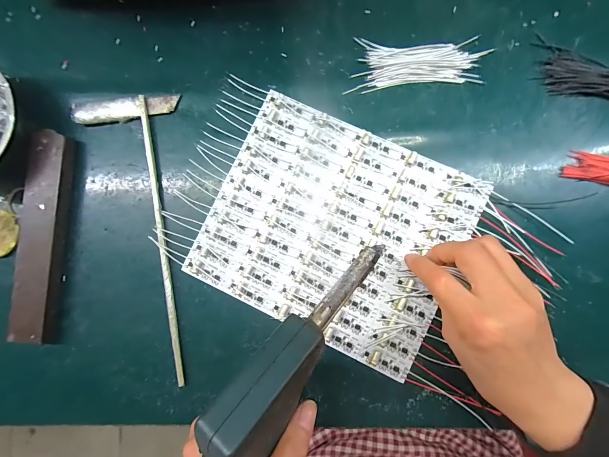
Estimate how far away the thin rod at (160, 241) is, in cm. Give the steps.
Edges: (141, 95), (182, 386)
Real span ~ 28.2 cm
Span in pixels = sqrt((182 - 141)**2 + (386 - 95)**2) = 294 px
Focal length ~ 290 px
Depth = focal length * real span / span in pixels = 290 * 28.2 / 294 = 27.8 cm
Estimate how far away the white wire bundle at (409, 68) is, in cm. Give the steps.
Edges: (350, 77), (480, 75)
Real span ~ 12.4 cm
Span in pixels = sqrt((480 - 350)**2 + (77 - 75)**2) = 130 px
Depth = focal length * real span / span in pixels = 290 * 12.4 / 130 = 27.7 cm
